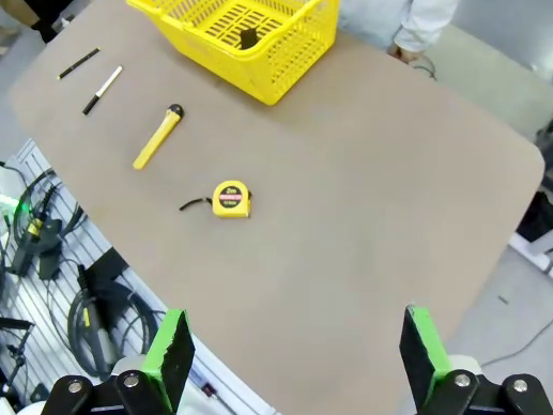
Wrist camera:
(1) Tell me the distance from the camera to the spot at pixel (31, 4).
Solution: 79.4 inches.
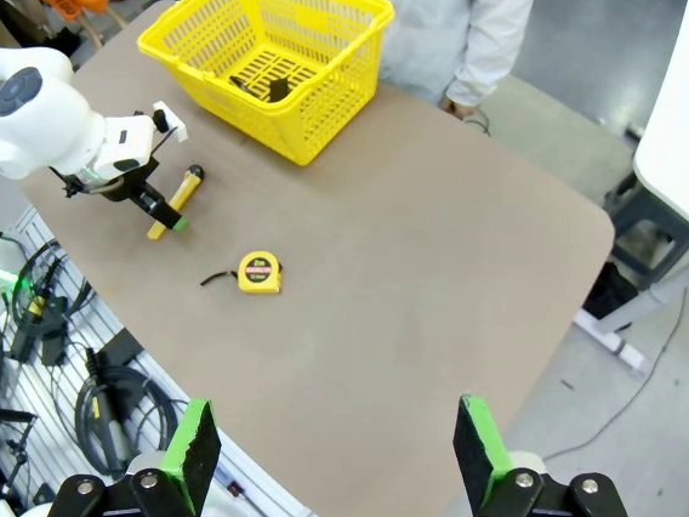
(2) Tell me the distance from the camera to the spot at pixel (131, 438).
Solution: 27.3 inches.
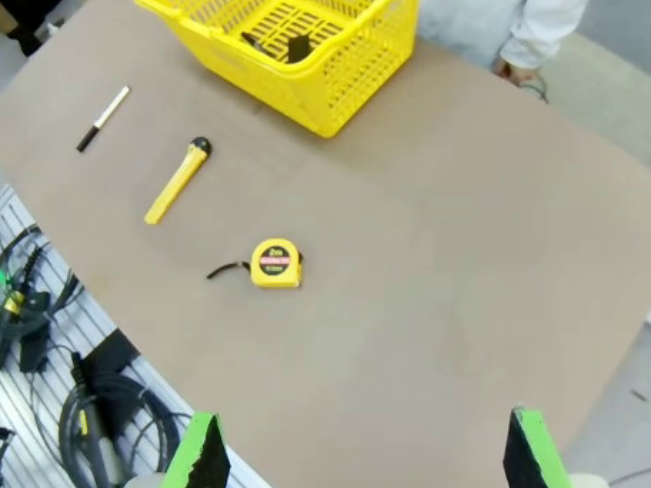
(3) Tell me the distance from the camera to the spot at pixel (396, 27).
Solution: 23.8 inches.
